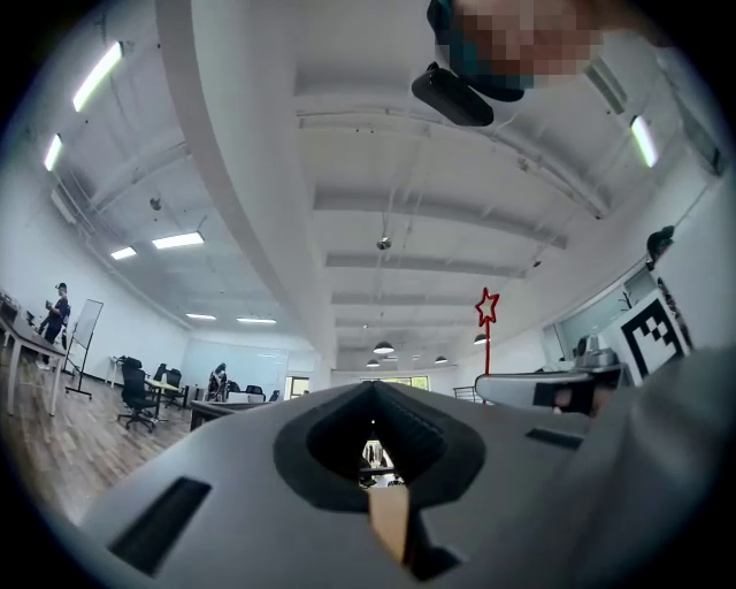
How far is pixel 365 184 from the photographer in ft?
7.218

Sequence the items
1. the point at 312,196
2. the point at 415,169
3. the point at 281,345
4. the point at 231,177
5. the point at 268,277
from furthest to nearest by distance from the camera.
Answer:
the point at 281,345 → the point at 312,196 → the point at 415,169 → the point at 268,277 → the point at 231,177

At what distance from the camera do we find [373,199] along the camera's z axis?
2.424 meters

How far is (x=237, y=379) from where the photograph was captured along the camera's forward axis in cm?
431.0

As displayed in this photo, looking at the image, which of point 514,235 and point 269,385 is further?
point 269,385

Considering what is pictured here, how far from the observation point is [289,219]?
1655 mm

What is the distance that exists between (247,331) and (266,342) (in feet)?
2.735

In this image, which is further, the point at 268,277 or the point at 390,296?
the point at 390,296

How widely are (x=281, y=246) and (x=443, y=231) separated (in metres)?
2.749

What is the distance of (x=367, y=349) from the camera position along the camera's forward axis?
7.566m

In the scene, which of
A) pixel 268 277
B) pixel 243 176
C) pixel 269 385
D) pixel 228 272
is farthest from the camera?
pixel 269 385

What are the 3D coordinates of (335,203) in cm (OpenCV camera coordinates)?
(-48.8, -136.2, 236.0)

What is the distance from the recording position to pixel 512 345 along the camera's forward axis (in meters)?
4.792

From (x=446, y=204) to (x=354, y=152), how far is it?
5.227 feet

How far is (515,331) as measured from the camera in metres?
4.578

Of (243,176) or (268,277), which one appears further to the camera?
(268,277)

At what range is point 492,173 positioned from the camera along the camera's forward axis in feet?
6.091

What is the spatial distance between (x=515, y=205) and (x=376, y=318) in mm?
4858

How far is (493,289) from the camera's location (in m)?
4.659

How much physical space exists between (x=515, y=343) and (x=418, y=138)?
20.812 feet

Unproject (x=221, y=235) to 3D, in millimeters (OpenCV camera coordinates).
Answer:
(-2874, -1179, 2703)

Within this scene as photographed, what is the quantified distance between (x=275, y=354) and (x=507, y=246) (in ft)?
23.206

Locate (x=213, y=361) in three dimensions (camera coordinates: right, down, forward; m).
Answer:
(-5.064, 2.174, 4.356)
